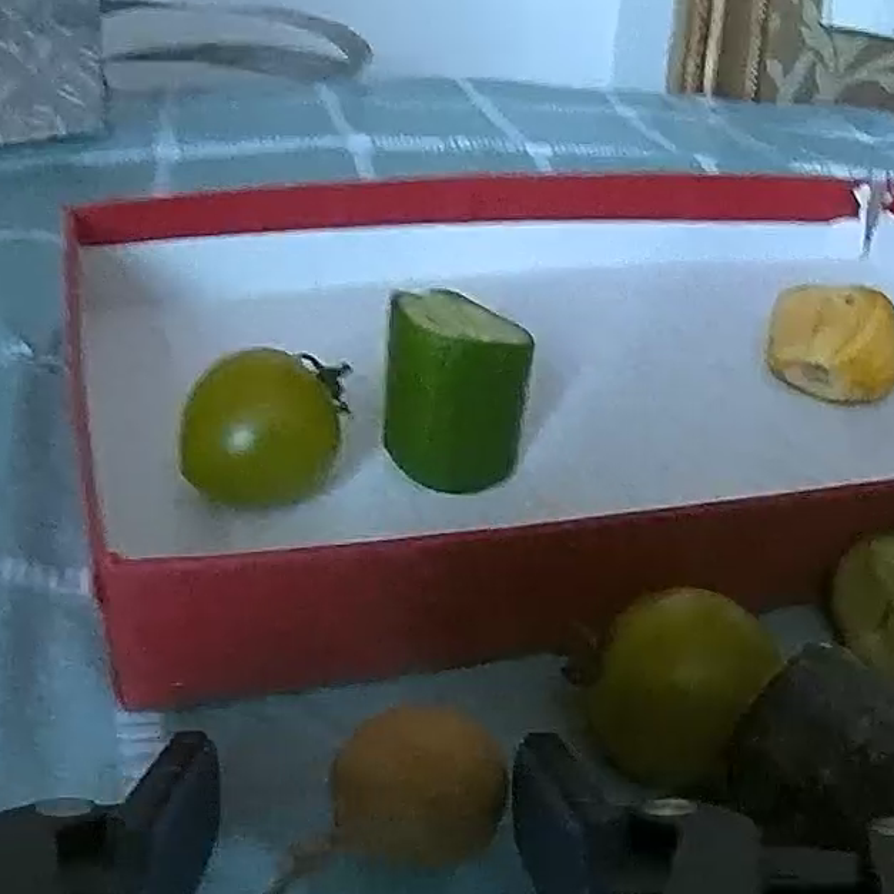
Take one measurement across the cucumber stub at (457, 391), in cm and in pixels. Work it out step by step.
True size ≈ 3.2 cm
Opposite edges: (385, 387), (526, 396)
Apparent size = √((526 - 385)² + (396 - 387)²) = 141 px
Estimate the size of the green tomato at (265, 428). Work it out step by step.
True size ≈ 3.5 cm
Opposite edges: (180, 422), (340, 434)
Apparent size = √((340 - 180)² + (434 - 422)²) = 160 px
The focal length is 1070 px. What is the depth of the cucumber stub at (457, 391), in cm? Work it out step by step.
Depth = focal length · true size / apparent size = 1070 · 3.2 / 141 = 24.3 cm
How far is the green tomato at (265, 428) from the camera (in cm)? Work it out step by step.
Depth = focal length · true size / apparent size = 1070 · 3.5 / 160 = 23.4 cm
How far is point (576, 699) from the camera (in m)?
0.19
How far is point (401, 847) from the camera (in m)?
0.15
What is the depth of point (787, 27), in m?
0.73
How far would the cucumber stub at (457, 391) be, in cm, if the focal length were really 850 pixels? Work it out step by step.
Depth = focal length · true size / apparent size = 850 · 3.2 / 141 = 19.3 cm
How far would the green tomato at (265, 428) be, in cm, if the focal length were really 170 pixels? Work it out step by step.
Depth = focal length · true size / apparent size = 170 · 3.5 / 160 = 3.7 cm
